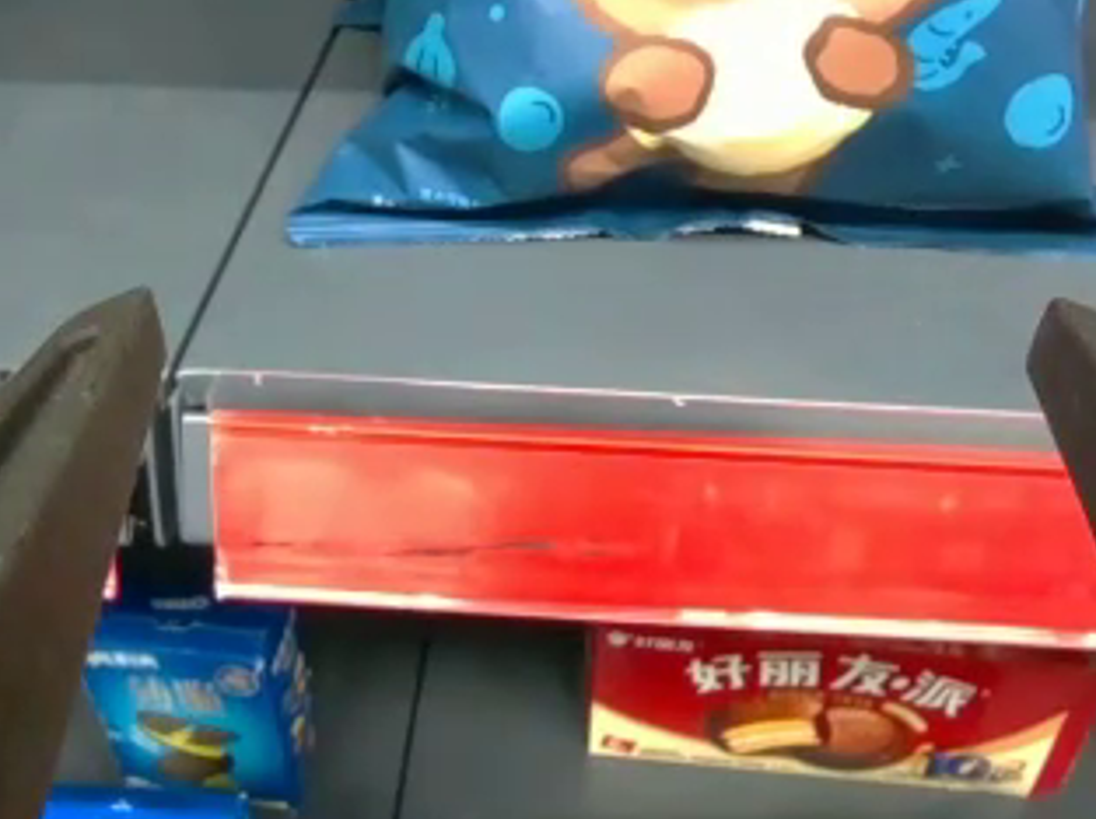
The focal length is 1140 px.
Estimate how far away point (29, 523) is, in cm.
8.9
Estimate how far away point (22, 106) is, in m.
0.345
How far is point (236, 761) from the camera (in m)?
0.574
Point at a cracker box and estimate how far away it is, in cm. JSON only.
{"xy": [943, 715], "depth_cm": 55.9}
